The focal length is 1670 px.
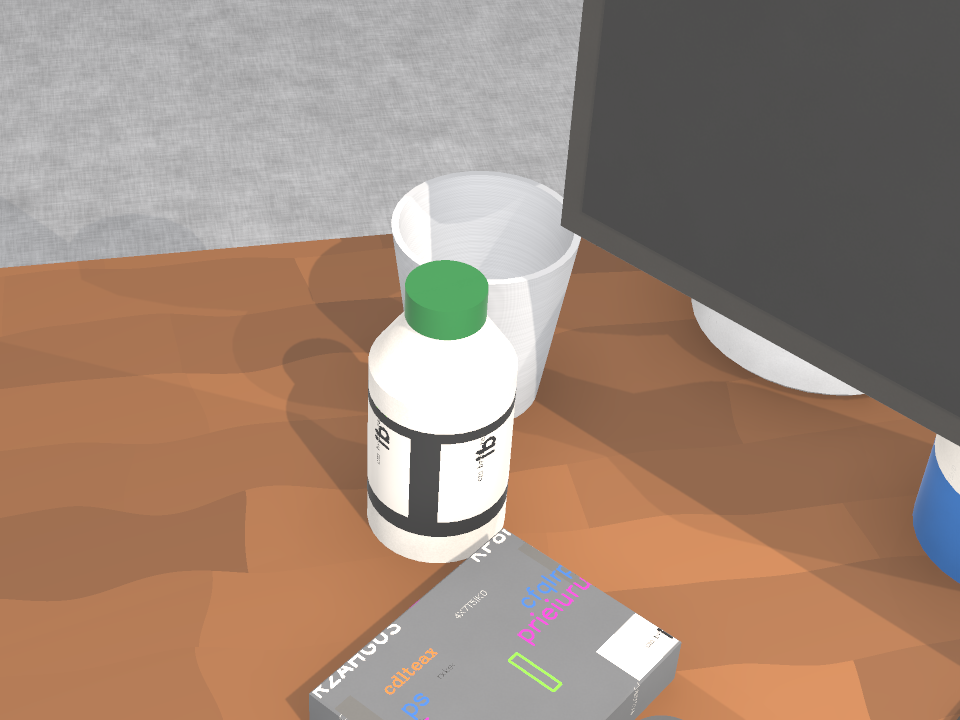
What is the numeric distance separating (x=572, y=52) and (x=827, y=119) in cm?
194.6

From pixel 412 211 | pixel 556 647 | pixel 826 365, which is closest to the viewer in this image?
pixel 826 365

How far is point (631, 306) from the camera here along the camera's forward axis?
78.0 centimetres

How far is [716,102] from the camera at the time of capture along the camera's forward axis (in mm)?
524

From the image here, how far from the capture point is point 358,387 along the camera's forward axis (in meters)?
0.728

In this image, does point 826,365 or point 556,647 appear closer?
point 826,365

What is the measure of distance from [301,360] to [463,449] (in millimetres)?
149

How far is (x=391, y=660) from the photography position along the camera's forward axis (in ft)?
1.925

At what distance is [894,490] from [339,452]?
0.762ft

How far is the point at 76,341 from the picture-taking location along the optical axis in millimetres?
741

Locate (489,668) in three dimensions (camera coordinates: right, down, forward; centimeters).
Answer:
(0.3, 10.8, 58.6)

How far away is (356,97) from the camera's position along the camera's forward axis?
90.05 inches

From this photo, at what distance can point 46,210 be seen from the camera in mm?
2056

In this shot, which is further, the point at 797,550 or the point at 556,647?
the point at 797,550

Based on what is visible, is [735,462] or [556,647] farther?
[735,462]

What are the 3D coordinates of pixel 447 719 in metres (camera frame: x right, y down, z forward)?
(-0.011, 0.123, 0.569)

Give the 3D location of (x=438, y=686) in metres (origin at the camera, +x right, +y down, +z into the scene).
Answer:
(-0.014, 0.113, 0.579)

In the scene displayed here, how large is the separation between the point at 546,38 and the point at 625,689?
1.942 meters

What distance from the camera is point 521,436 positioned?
27.93 inches

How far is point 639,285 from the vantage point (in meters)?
0.792

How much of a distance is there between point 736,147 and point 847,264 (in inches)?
2.00

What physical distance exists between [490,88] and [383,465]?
1743 millimetres

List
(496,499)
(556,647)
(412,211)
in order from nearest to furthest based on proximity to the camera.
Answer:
(556,647), (496,499), (412,211)
